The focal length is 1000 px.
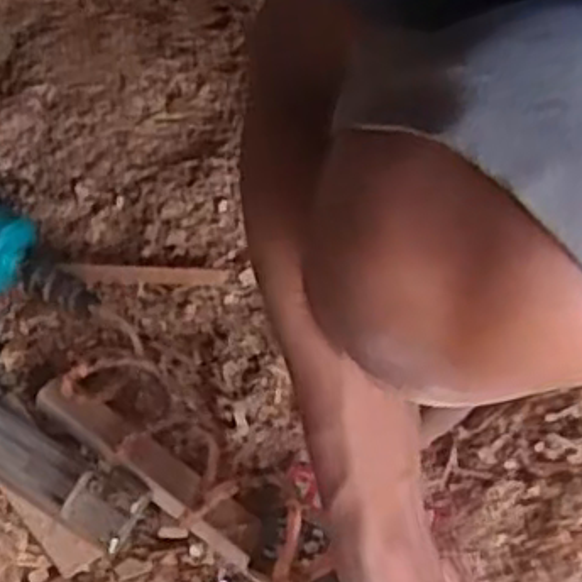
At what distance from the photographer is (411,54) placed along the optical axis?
261 millimetres

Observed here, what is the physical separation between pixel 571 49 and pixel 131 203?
482mm

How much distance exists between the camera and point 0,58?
74.7 cm

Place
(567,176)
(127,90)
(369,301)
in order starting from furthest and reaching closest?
(127,90)
(369,301)
(567,176)

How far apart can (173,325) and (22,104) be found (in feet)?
0.669

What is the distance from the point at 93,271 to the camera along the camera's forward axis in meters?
0.656

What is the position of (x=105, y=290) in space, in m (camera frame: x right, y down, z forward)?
(-0.123, -0.001, 0.660)

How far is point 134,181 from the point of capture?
70.0 centimetres

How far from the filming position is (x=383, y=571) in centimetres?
40.7

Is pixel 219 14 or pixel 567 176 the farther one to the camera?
pixel 219 14

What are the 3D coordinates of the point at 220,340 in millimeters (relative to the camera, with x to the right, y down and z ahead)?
(-45, 32, 642)

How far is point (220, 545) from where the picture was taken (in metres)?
0.572

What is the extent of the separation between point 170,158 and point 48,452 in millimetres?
237

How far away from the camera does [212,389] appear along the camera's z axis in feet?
2.047

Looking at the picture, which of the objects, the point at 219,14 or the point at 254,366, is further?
the point at 219,14

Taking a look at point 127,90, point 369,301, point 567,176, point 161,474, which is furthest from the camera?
point 127,90

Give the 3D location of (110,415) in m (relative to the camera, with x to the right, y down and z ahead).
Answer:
(-0.109, 0.075, 0.600)

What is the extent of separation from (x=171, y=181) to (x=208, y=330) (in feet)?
0.398

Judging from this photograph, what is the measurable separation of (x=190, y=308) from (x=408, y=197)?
414mm

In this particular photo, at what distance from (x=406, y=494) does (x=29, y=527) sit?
27.6 centimetres

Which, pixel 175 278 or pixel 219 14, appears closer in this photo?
pixel 175 278

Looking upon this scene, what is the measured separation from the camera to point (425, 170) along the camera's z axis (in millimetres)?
243

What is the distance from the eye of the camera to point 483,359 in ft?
0.830
